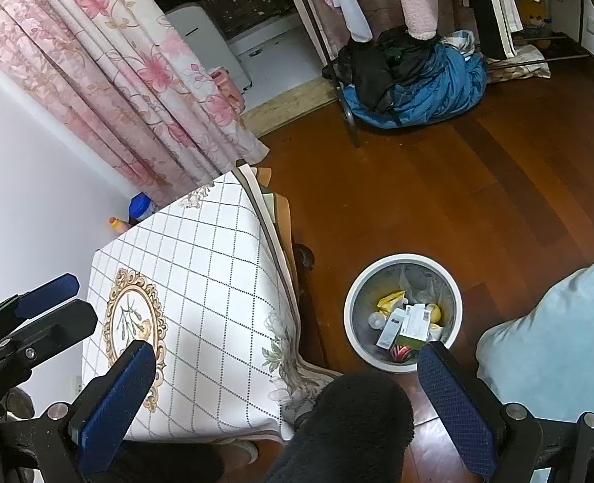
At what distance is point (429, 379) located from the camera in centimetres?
10.0

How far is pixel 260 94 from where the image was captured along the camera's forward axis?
173.9cm

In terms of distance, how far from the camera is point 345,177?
3.824 feet

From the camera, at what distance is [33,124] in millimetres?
965

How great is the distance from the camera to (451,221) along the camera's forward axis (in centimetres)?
91.6

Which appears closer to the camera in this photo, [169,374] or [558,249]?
[169,374]

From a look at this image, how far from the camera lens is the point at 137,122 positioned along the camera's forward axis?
103.9cm

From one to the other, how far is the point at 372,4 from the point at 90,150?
4.683 ft

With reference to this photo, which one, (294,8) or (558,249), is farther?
(294,8)

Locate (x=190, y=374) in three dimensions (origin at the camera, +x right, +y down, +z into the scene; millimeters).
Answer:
(-193, 241, 515)

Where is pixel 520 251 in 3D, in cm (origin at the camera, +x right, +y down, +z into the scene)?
(67.2, 2.4, 77.7)

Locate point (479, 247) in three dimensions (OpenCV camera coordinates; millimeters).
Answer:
(550, 14, 840)

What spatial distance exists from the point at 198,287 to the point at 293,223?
60.2 centimetres

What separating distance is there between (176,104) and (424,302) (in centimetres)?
110.6

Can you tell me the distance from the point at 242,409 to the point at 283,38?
8.173 feet

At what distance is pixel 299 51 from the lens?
6.193 ft

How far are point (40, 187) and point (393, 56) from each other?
1.436 metres

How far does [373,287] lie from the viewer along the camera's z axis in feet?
2.291

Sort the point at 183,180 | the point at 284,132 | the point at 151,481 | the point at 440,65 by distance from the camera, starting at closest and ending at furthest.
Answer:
the point at 151,481 → the point at 440,65 → the point at 183,180 → the point at 284,132

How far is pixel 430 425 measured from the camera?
26.23 inches

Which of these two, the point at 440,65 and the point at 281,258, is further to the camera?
the point at 440,65

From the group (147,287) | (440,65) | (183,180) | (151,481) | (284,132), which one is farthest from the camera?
(284,132)

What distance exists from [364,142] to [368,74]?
11.55 inches
